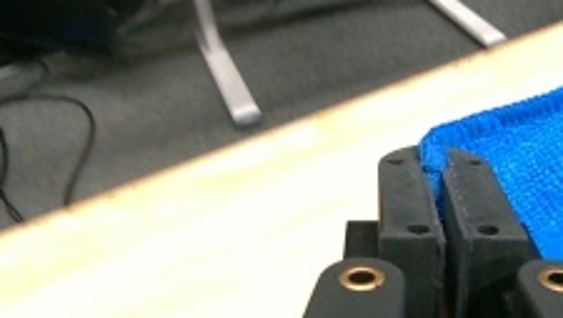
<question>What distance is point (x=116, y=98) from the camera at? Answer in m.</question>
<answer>about 1.541 m</answer>
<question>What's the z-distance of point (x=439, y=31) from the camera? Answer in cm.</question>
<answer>about 159.0 cm</answer>
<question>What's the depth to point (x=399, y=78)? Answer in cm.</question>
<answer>about 144.9 cm</answer>
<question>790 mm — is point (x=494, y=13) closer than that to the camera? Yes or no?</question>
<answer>no</answer>
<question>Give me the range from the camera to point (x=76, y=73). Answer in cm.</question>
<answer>about 166.2 cm</answer>
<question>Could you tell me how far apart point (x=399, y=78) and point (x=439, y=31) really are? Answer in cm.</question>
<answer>about 26.9 cm</answer>
